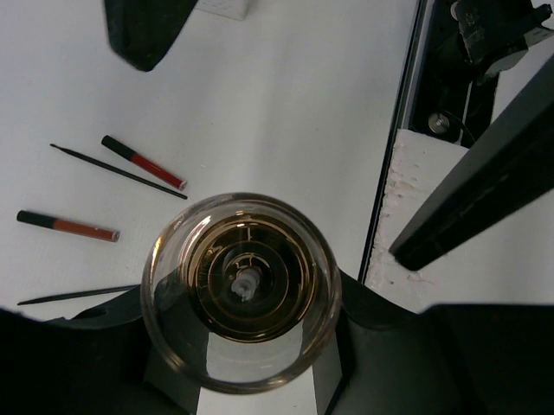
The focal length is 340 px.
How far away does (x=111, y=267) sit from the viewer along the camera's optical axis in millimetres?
376

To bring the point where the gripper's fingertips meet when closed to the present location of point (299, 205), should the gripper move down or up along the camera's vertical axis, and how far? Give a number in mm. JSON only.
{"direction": "up", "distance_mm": 27}

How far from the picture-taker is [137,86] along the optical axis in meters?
0.40

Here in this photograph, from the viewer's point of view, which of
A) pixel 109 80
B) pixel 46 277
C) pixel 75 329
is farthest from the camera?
pixel 109 80

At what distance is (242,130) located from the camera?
0.41 metres

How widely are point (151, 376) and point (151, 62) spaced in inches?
3.07

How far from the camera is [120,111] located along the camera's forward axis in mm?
391

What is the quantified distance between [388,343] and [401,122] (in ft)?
1.45

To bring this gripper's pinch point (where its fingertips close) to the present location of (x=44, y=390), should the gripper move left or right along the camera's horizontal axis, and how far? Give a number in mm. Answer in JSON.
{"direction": "left", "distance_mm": 26}

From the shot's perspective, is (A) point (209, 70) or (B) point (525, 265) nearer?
(A) point (209, 70)

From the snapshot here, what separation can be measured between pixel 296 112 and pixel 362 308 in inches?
14.72

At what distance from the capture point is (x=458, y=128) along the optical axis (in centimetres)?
44.3

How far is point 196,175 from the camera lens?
398 millimetres

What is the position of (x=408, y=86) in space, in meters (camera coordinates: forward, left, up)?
(0.442, -0.178, 0.167)

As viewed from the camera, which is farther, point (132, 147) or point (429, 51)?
point (429, 51)

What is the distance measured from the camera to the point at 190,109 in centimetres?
40.3

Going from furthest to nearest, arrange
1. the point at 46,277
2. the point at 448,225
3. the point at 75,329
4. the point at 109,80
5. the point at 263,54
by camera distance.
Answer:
the point at 263,54 > the point at 109,80 > the point at 46,277 > the point at 448,225 > the point at 75,329

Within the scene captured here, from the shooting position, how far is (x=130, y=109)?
0.39 m

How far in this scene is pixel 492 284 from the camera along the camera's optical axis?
43.9cm

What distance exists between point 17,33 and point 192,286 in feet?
1.51

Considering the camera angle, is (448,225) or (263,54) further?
(263,54)

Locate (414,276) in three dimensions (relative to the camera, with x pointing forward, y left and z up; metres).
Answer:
(0.425, -0.178, -0.080)

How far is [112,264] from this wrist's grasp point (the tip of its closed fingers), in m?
0.29

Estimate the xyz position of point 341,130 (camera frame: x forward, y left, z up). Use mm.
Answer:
(429, -87, 105)

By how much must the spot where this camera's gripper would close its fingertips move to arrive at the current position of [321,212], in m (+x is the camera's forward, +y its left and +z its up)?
(0.267, -0.065, 0.018)

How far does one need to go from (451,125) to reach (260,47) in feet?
0.88

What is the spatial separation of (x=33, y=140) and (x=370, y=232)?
407 mm
